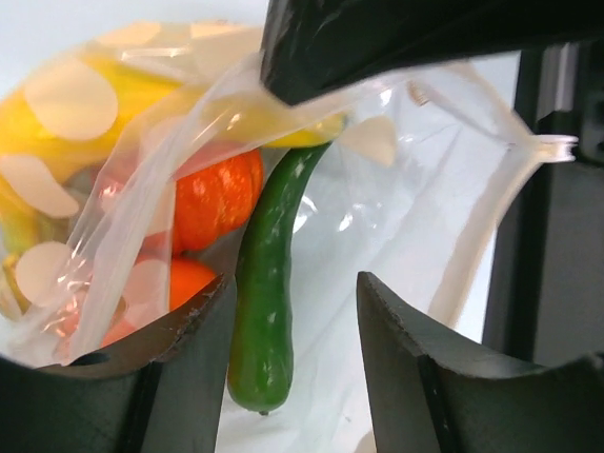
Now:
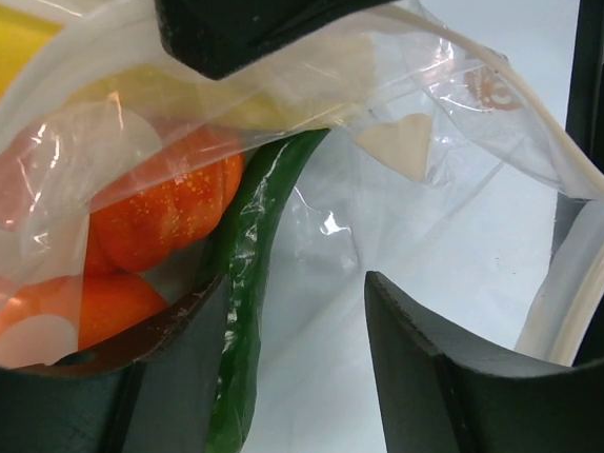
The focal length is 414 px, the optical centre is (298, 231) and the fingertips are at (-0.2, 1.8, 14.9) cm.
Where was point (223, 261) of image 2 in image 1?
[255, 250]
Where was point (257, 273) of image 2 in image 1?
[283, 260]
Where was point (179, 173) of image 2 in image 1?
[226, 173]
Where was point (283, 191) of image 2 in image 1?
[296, 196]
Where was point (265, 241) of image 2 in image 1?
[285, 237]
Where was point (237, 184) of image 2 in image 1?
[262, 185]
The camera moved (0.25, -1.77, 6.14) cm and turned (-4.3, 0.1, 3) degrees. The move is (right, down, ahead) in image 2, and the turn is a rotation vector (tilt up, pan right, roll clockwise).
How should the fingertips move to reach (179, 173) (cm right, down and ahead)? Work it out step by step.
Match in image 1: (226, 173)
Lens distortion: small
Without the rotation = (226, 173) rotated by (4.3, -0.1, -3) degrees = (221, 145)
Parallax in x = 221 − 179 = 42 px
Pixels from centre = 221 − 298 = -77 px
Depth = (focal length × move right − pixels from centre × move ahead) ÷ parallax = (414 × 0.25 − (-77) × 6.14) ÷ 42 = (103.5 − (-472.78)) ÷ 42 = 576.28 ÷ 42 = 13.7 cm
Right of the camera = (x − centre x) × depth ÷ focal length = (179 − 298) × 13.7 ÷ 414 = -3.9 cm
Down from the camera = (y − centre y) × depth ÷ focal length = (173 − 231) × 13.7 ÷ 414 = -1.9 cm
Offset = (right, down, depth) − fingertips = (-3.9, -1.9, 13.7) − (-0.2, 1.8, 14.9) = (-3.7, -3.7, -1.2) cm
Between the fingers? no
